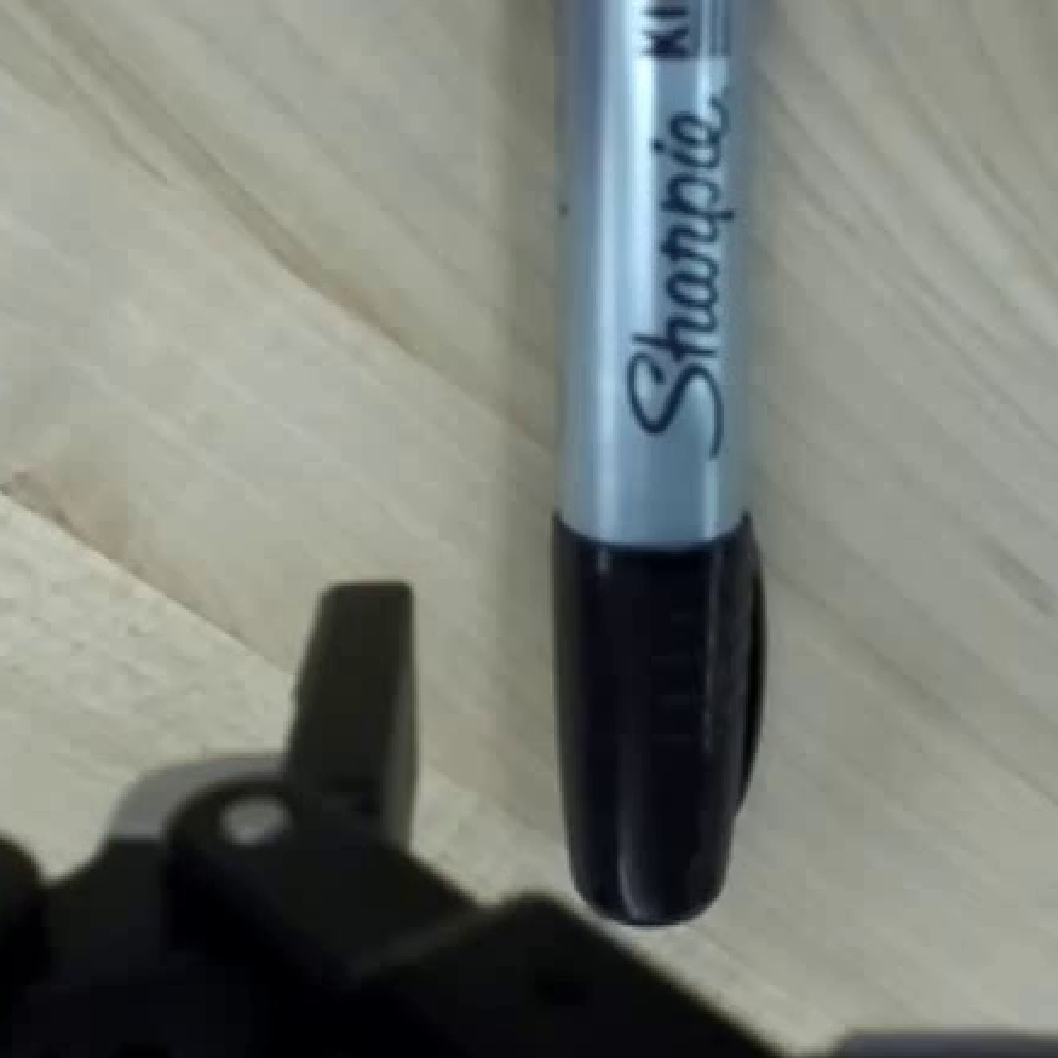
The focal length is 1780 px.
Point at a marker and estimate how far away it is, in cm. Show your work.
Pixel: (657, 550)
Edge pixels: (572, 298), (744, 296)
Size in the image = √((744 − 572)² + (298 − 296)²) = 172 px
Physical size ≈ 1.8 cm
Distance = focal length × physical size ÷ size in the image = 1780 × 1.8 ÷ 172 = 18.6 cm
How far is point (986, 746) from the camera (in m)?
0.230
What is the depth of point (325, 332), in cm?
20.8
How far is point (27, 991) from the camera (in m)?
0.107
